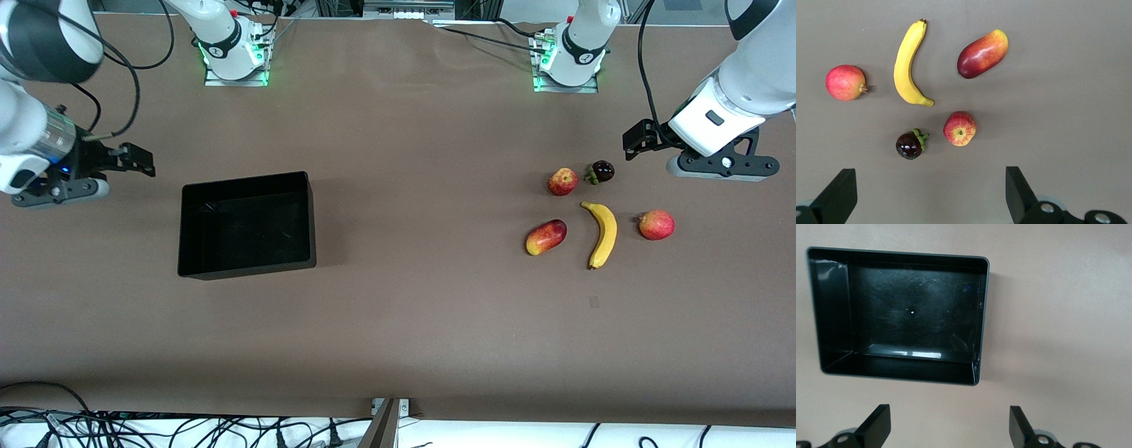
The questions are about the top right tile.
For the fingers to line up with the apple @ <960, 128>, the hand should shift 1.3 in right.
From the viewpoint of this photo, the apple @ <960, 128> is 21.0 in away.
